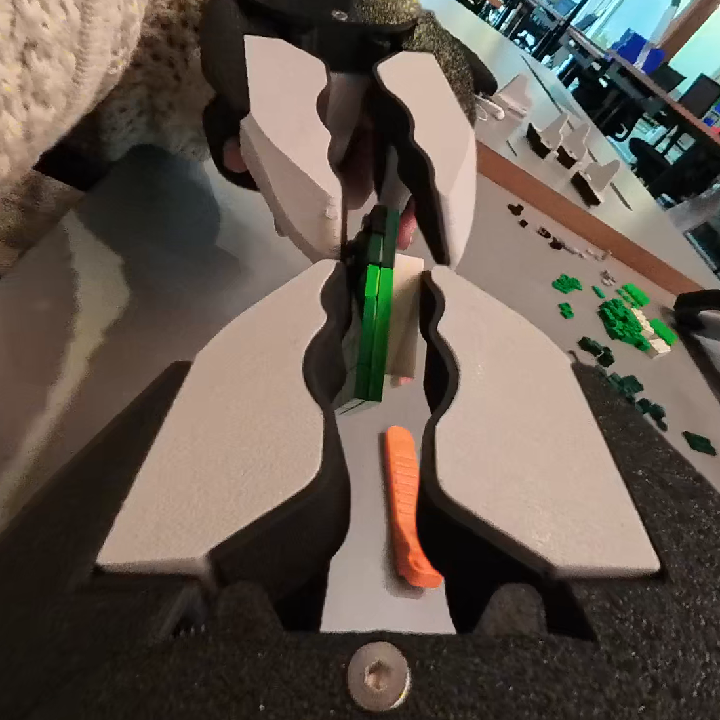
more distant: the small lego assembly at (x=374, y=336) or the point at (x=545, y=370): the small lego assembly at (x=374, y=336)
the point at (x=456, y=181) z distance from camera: 6.1 inches
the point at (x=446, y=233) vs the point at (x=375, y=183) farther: the point at (x=375, y=183)
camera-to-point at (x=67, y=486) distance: 3.0 inches
